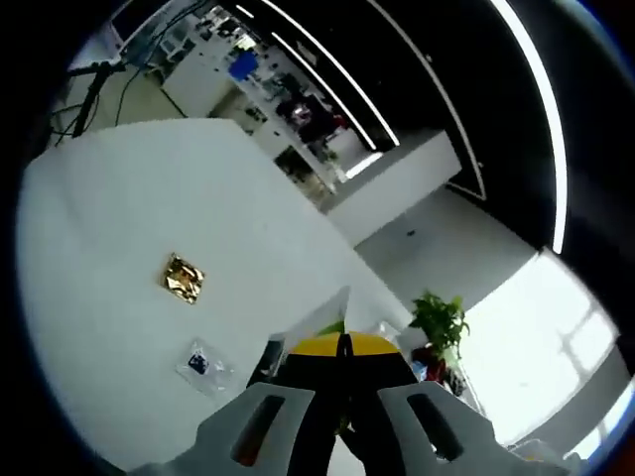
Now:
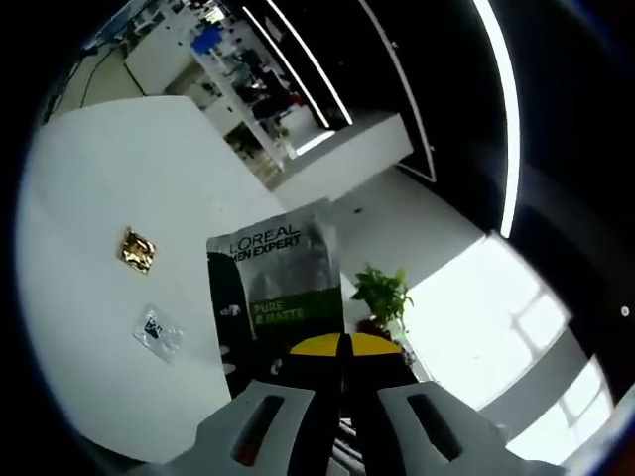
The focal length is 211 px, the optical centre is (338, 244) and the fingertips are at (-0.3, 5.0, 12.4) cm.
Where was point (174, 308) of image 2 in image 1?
[222, 342]
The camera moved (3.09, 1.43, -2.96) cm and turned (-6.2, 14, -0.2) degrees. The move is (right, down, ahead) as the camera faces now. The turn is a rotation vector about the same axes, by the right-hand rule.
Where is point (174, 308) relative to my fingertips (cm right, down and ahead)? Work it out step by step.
In image 1: (222, 342)
Lens distortion: too large to triangulate
Depth ~ 22.9 cm
Right of the camera ~ -24.3 cm
Down from the camera ~ 9.5 cm
From the fingertips = (right, down, depth) - fingertips = (-24.3, 9.5, 22.9) - (-0.3, 5.0, 12.4) = (-24.0, 4.5, 10.5) cm
Between the fingers? no
